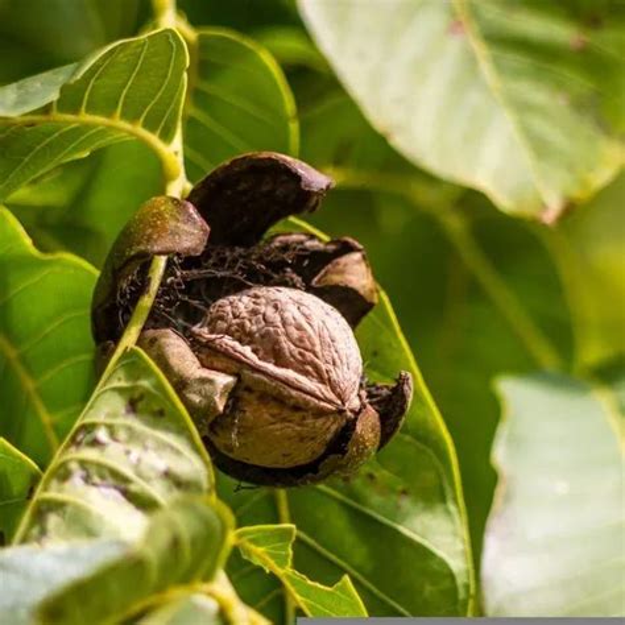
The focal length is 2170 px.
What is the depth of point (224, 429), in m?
0.376
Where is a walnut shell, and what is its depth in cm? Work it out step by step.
Pixel: (281, 375)
Endpoints: (264, 288), (297, 464)
Size in the image = sqrt((297 - 264)**2 + (464 - 288)**2) = 179 px
Actual size ~ 3.1 cm
Depth = focal length * actual size / size in the image = 2170 * 3.1 / 179 = 37.6 cm
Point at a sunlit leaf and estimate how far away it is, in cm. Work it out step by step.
Pixel: (119, 460)
Endpoints: (49, 542), (174, 394)
Size in the image = sqrt((174 - 49)**2 + (542 - 394)**2) = 194 px
Actual size ~ 3.2 cm
Depth = focal length * actual size / size in the image = 2170 * 3.2 / 194 = 35.8 cm
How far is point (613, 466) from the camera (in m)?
0.529
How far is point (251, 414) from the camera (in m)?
0.375
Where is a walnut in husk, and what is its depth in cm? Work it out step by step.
Pixel: (257, 325)
Endpoints: (191, 193), (336, 472)
Size in the image = sqrt((336 - 191)**2 + (472 - 193)**2) = 314 px
Actual size ~ 5.6 cm
Depth = focal length * actual size / size in the image = 2170 * 5.6 / 314 = 38.7 cm
